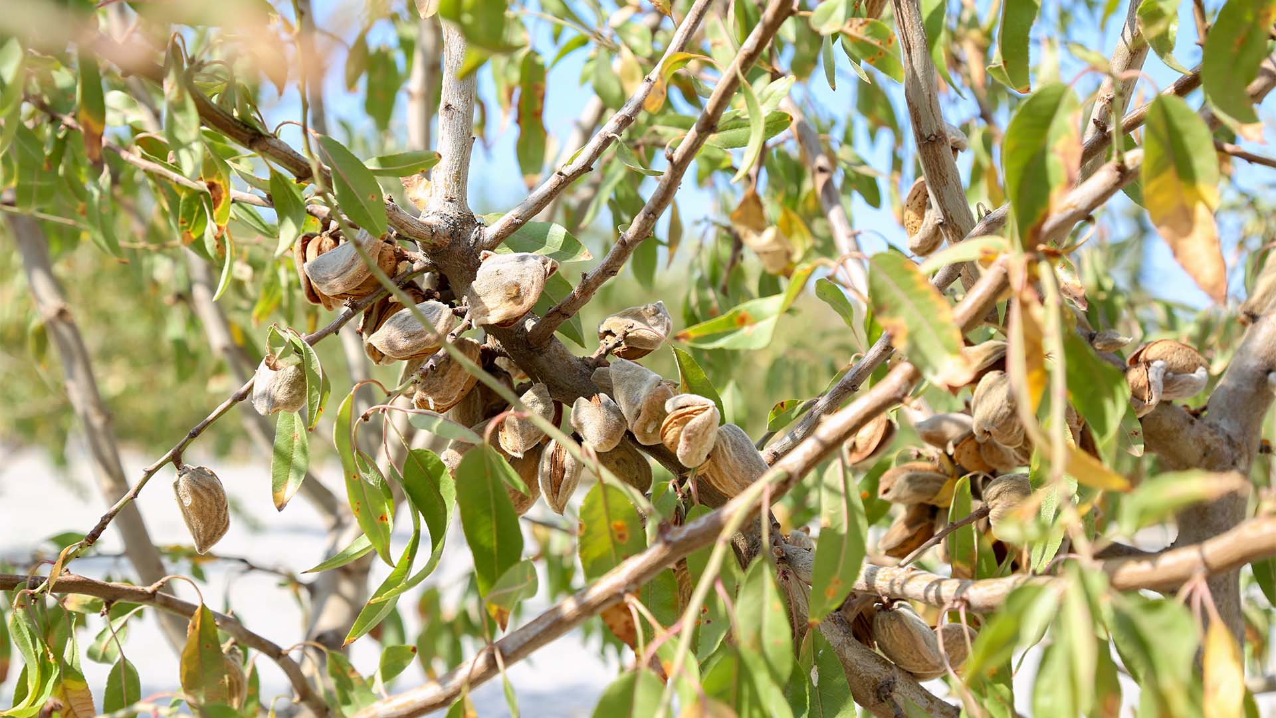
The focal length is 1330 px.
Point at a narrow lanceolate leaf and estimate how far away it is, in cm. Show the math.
Position in the image: (1183, 189)
Endpoints: (1165, 98), (1213, 299)
Apparent span = √((1213 - 1165)² + (299 - 98)²) = 207 px
Actual span ≈ 6.9 cm
Depth = focal length · actual span / apparent span = 1330 · 6.9 / 207 = 44.3 cm
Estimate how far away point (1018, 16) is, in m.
0.60
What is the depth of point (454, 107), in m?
0.67
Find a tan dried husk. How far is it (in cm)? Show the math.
Position in the image: (350, 268)
Endpoints: (312, 284), (393, 250)
Apparent span = √((393 - 312)² + (284 - 250)²) = 88 px
Actual span ≈ 3.9 cm
Depth = focal length · actual span / apparent span = 1330 · 3.9 / 88 = 58.9 cm
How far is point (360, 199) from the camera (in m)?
0.54
